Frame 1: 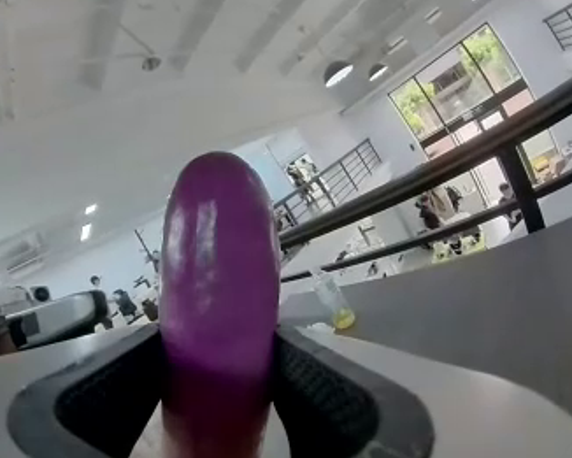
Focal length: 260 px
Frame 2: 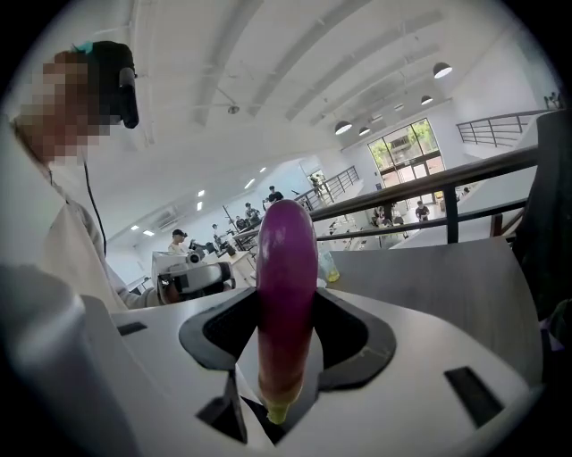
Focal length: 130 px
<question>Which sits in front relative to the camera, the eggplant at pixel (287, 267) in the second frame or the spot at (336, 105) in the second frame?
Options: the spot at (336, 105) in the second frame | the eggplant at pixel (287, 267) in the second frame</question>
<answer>the eggplant at pixel (287, 267) in the second frame</answer>
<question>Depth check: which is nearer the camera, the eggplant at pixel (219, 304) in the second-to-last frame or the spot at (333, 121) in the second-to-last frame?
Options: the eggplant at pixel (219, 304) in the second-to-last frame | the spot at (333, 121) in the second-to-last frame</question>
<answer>the eggplant at pixel (219, 304) in the second-to-last frame</answer>
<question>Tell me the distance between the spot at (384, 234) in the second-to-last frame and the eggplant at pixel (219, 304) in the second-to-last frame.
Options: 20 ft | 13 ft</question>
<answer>20 ft</answer>
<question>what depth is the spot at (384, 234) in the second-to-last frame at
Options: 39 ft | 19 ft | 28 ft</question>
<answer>19 ft</answer>
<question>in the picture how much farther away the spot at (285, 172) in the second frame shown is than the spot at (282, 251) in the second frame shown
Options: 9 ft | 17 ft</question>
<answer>17 ft</answer>
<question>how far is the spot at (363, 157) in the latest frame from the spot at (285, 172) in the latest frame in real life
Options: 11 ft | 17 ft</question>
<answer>11 ft</answer>
